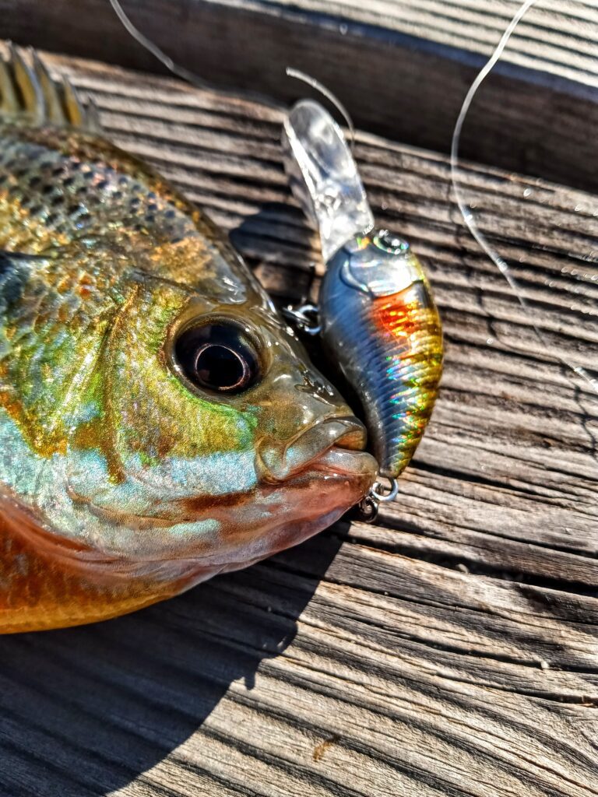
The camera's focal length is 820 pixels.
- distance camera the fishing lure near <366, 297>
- 11.2 cm
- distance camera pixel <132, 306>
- 10.0 cm
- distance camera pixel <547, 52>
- 14.7 cm
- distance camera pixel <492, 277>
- 13.6 cm
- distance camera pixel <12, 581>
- 9.5 cm
